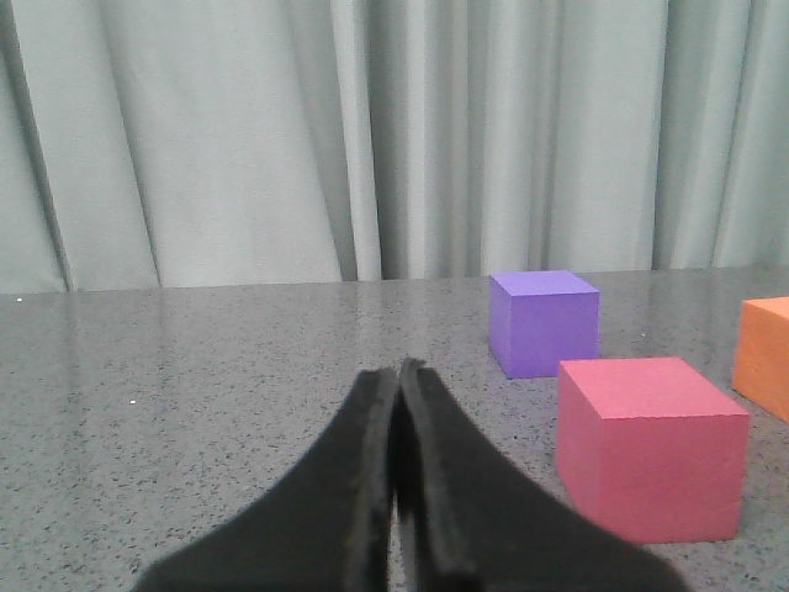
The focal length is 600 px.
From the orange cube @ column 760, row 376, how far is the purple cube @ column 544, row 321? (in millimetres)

130 millimetres

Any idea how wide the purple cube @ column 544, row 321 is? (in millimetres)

80 millimetres

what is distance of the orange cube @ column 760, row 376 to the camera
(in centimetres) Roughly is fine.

37 centimetres

